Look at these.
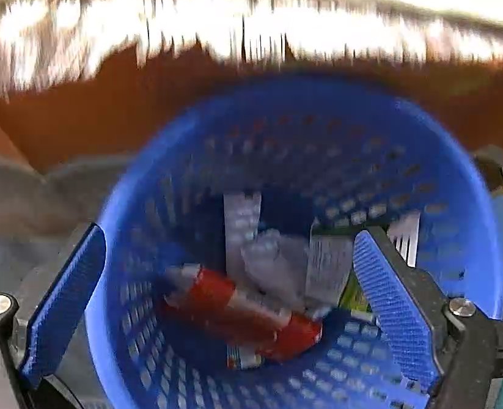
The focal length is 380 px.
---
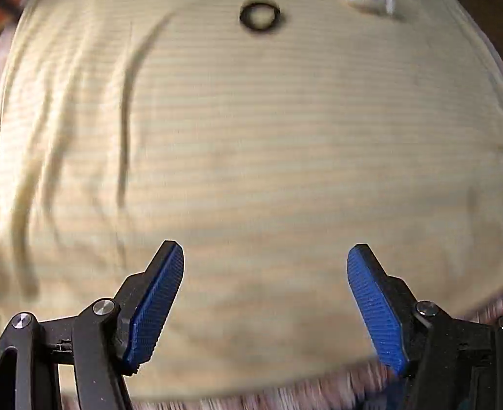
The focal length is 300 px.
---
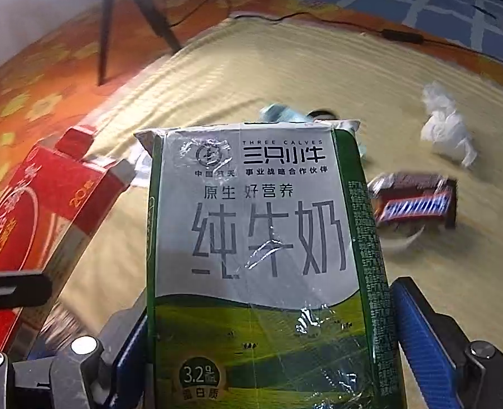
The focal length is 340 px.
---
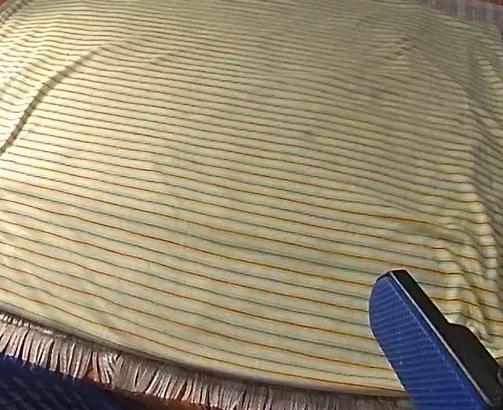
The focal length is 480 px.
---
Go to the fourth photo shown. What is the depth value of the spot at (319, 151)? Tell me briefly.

About 37.9 cm from the camera.

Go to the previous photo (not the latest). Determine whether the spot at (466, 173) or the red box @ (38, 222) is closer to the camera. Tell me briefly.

The red box @ (38, 222) is in front.

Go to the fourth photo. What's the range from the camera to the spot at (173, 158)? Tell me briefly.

About 36.9 cm from the camera.

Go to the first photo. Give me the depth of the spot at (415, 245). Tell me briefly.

That's 27.7 cm.

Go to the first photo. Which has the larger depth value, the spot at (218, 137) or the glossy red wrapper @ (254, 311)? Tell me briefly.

Farther: the glossy red wrapper @ (254, 311)

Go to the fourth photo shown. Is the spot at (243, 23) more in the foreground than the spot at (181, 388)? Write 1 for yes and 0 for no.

0

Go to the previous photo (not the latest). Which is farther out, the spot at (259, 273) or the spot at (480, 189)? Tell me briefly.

That would be the spot at (480, 189).

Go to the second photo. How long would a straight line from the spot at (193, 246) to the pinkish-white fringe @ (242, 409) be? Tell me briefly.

roughly 10.0 cm

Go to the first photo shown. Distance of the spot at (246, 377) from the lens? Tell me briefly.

Around 36.6 cm.

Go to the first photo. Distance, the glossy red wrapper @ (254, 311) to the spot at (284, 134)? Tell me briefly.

Roughly 17.7 cm in a straight line.

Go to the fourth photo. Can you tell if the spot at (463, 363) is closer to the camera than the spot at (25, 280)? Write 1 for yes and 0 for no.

1

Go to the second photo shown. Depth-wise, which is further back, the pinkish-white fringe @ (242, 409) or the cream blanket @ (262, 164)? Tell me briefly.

The more distant is the cream blanket.

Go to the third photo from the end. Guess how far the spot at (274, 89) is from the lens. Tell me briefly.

I'd say 20.2 cm.

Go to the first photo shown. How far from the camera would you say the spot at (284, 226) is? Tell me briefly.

It's 41.2 cm away.

